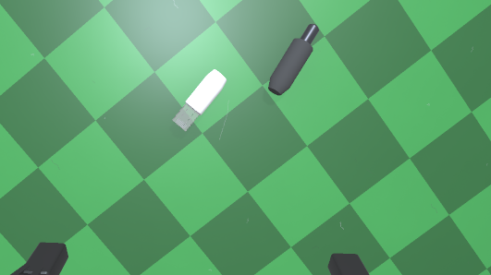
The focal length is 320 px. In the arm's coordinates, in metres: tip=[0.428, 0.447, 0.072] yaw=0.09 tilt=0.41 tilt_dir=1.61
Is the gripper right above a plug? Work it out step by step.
Plug: pixel (200, 99)
Going straight down, the gripper lands at: (196, 198)
Error right in the picture ≈ -0.001 m
Error up in the picture ≈ 0.069 m
Picture right, in the arm's axes = (cos(yaw), sin(yaw)) = (cos(0.09), sin(0.09)) = (0.996, 0.090)
Picture up, in the arm's axes = (-sin(yaw), cos(yaw)) = (-0.090, 0.996)
Move = error right × picture right + error up × picture up = -0.001 × (0.996, 0.090) + 0.069 × (-0.090, 0.996) = (-0.007, 0.069) m
Target = tip + move = (0.428, 0.447) + (-0.007, 0.069) = (0.421, 0.516) m
Length of the move = √((-0.007)² + 0.069²) = 0.069 m
Lined up (within 0.02 m)? 0.069 ≥ 0.02, so no
